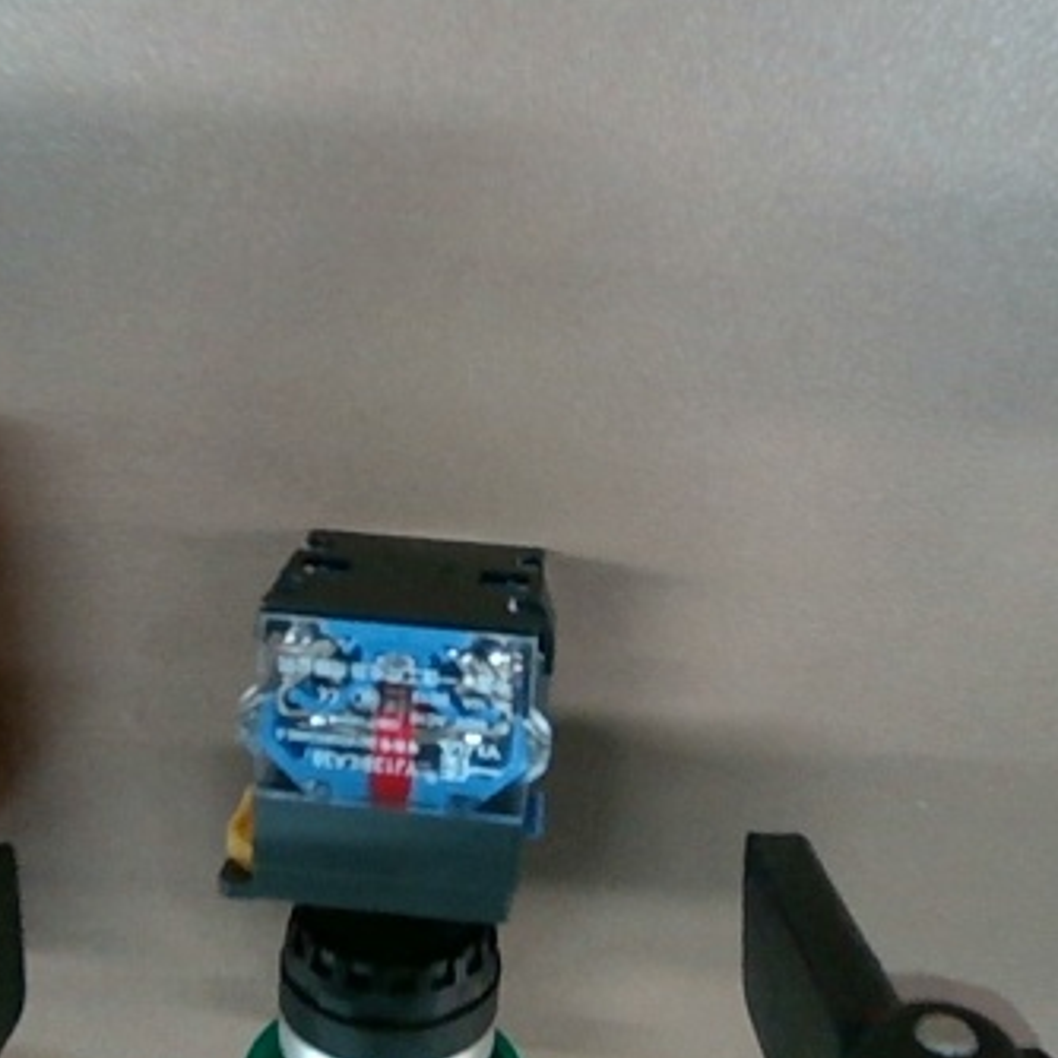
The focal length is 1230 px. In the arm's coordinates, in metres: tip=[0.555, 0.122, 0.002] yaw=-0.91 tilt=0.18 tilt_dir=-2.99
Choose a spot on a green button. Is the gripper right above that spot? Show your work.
Green button: at (384, 774)
Going straight down, the gripper lands at: (389, 867)
Gap right in the picture ≈ 0.003 m
Gap up in the picture ≈ 0.023 m
Picture right, in the arm's axes = (cos(yaw), sin(yaw)) = (cos(-0.91), sin(-0.91)) = (0.614, -0.790)
Picture up, in the arm's axes = (-sin(yaw), cos(yaw)) = (0.790, 0.614)
Move = gap right × picture right + gap up × picture up = 0.003 × (0.614, -0.790) + 0.023 × (0.790, 0.614) = (0.020, 0.012) m
Target = tip + move = (0.555, 0.122) + (0.020, 0.012) = (0.575, 0.134) m
Length of the move = √(0.020² + 0.012²) = 0.023 m
Lined up (within 0.02 m)? 0.023 ≥ 0.02, so no
